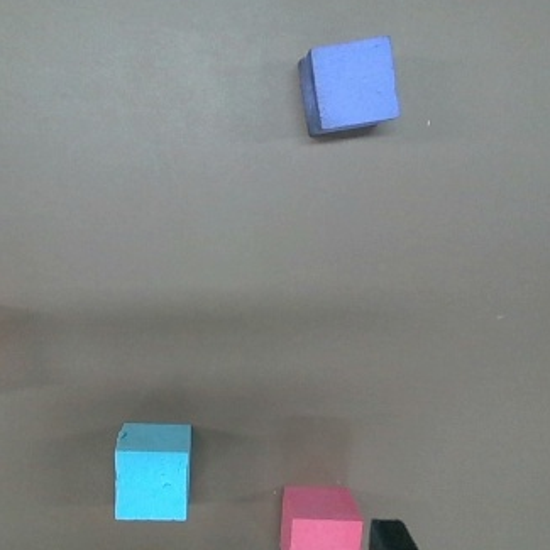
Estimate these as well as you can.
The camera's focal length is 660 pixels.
If the arm was aimed at the resting block at (153, 452) but stopped at the blue block at (347, 77), on which side of its target did it miss, left or right?
right
In image coordinates where y increases downward, which object has the bigger y value: the blue block at (347, 77) or the resting block at (153, 452)?
the resting block
Slicing the image top to bottom at a point between the blue block at (347, 77) and the resting block at (153, 452), would the resting block at (153, 452) be in the left or right half?
left
Once the picture is rotated 180 degrees, which would have the larger top-origin y pixel value, the resting block at (153, 452) or the blue block at (347, 77)?
the blue block
